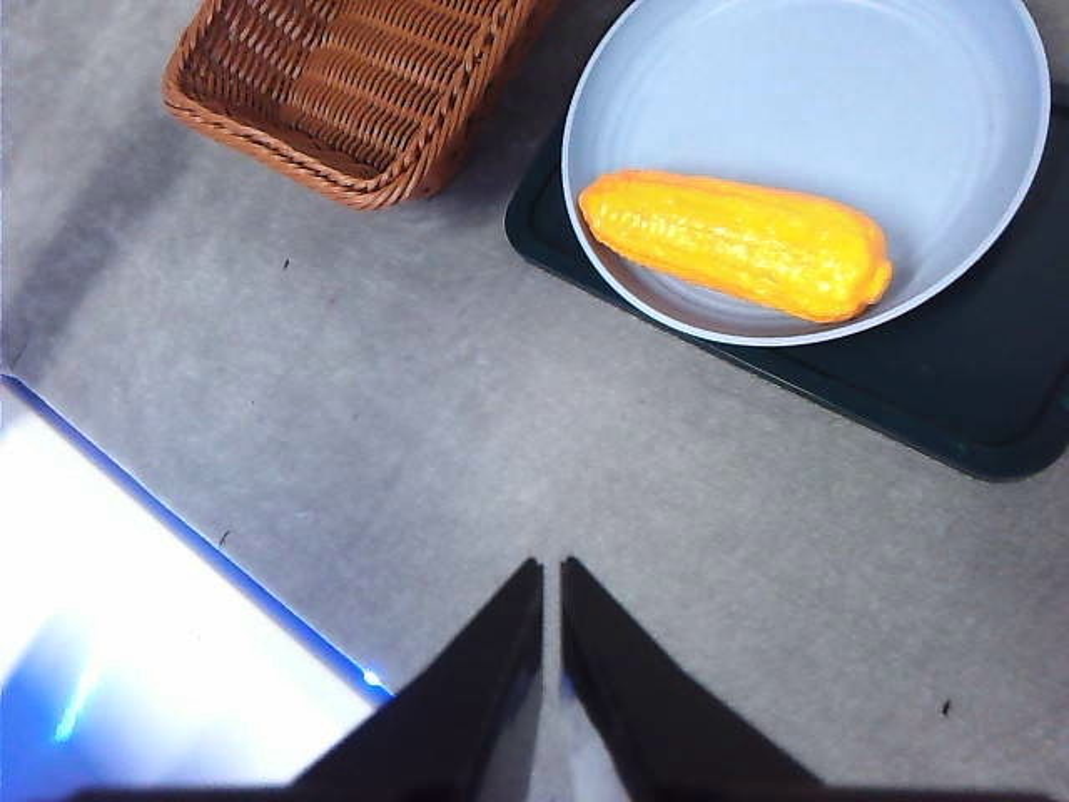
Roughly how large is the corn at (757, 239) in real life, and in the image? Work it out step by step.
True size ≈ 13.2 cm
Edge pixels: (590, 186), (889, 282)
Size in pixels = sqrt((889 - 590)^2 + (282 - 186)^2) = 314 px
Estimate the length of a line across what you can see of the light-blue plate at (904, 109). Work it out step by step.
True size ≈ 19.0 cm
Edge pixels: (563, 172), (1034, 172)
Size in pixels = 1034 - 563 = 471 px
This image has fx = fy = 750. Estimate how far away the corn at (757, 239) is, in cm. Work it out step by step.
Distance = focal length * true size / size in pixels = 750 * 13.2 / 314 = 31.5 cm
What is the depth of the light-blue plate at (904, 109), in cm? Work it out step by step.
Distance = focal length * true size / size in pixels = 750 * 19.0 / 471 = 30.3 cm
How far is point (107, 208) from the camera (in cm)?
51.0
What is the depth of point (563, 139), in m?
0.358
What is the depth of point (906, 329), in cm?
31.3
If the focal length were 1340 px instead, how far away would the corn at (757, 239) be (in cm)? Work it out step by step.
Distance = focal length * true size / size in pixels = 1340 * 13.2 / 314 = 56.3 cm
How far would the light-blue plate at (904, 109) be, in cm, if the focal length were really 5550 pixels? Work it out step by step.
Distance = focal length * true size / size in pixels = 5550 * 19.0 / 471 = 223.9 cm
